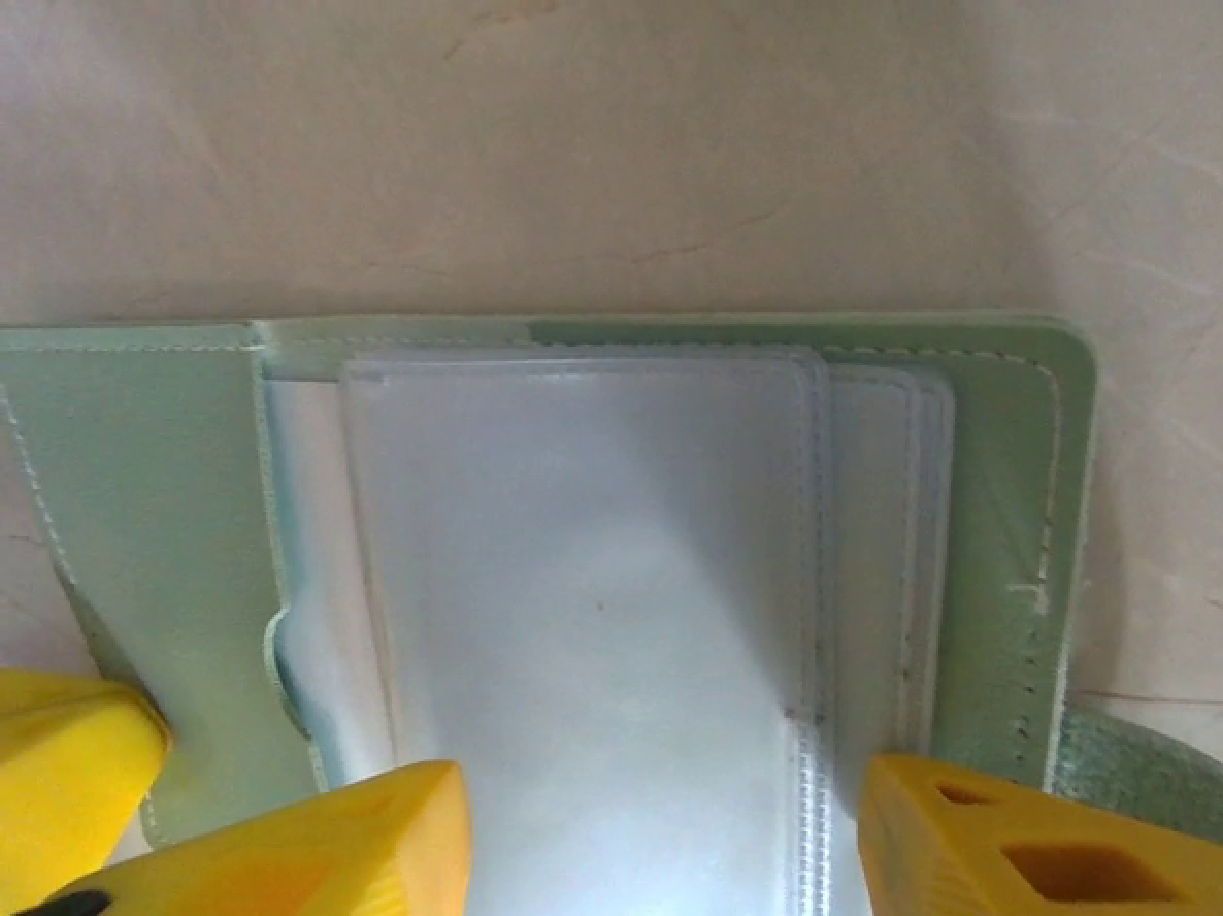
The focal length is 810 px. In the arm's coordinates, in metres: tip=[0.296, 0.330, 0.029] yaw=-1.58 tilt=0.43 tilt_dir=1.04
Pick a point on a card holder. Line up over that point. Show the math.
Card holder: at (155, 514)
Where the gripper would land: (678, 780)
Error right in the image ≈ -0.086 m
Error up in the image ≈ 0.024 m
Image right, in the arm's axes = (cos(yaw), sin(yaw)) = (cos(-1.58), sin(-1.58)) = (-0.009, -1.000)
Image up, in the arm's axes = (-sin(yaw), cos(yaw)) = (1.000, -0.009)
Move = error right * image right + error up * image up = -0.086 * (-0.009, -1.000) + 0.024 * (1.000, -0.009) = (0.025, 0.086) m
Target = tip + move = (0.296, 0.330) + (0.025, 0.086) = (0.321, 0.416) m
Distance to move = sqrt(0.025^2 + 0.086^2) = 0.090 m
Lined up before moving (within 0.02 m)? 0.090 >= 0.02, so no
